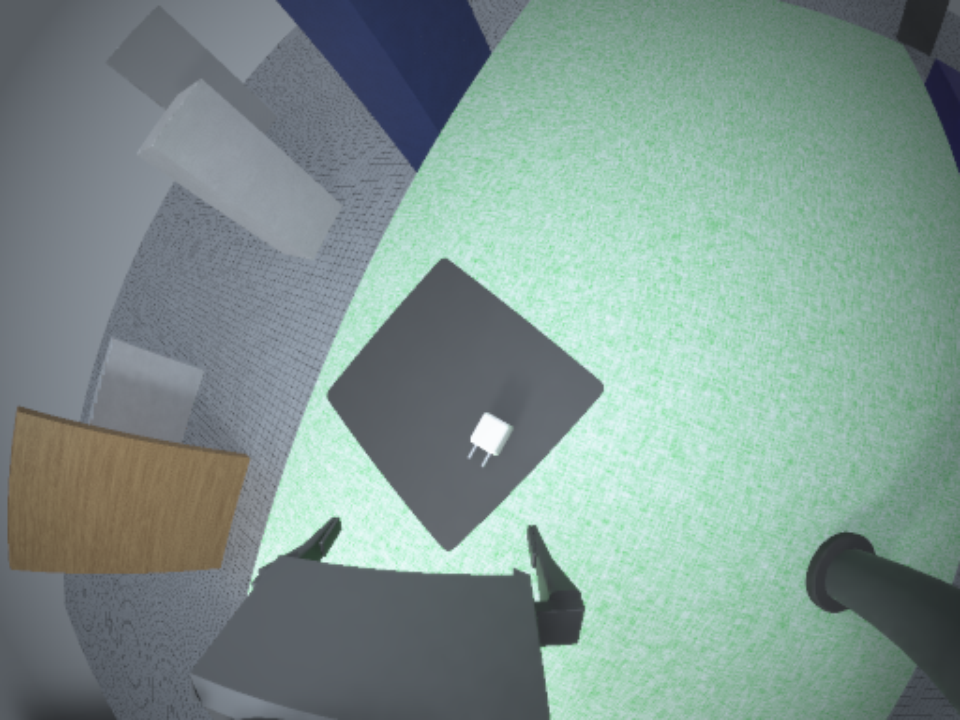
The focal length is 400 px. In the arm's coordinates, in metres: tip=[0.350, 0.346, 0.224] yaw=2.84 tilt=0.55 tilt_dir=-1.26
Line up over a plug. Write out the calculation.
Plug: at (490, 435)
Spot straight below the gripper: (549, 497)
Error right in the picture ≈ -0.059 m
Error up in the picture ≈ 0.070 m
Picture right, in the arm's axes = (cos(yaw), sin(yaw)) = (cos(2.84), sin(2.84)) = (-0.955, 0.297)
Picture up, in the arm's axes = (-sin(yaw), cos(yaw)) = (-0.297, -0.955)
Move = error right · picture right + error up · picture up = -0.059 · (-0.955, 0.297) + 0.070 · (-0.297, -0.955) = (0.036, -0.084) m
Target = tip + move = (0.350, 0.346) + (0.036, -0.084) = (0.386, 0.262) m
Distance to move = √(0.036² + (-0.084)²) = 0.091 m
Lined up before the move (within 0.02 m)? 0.091 ≥ 0.02, so no
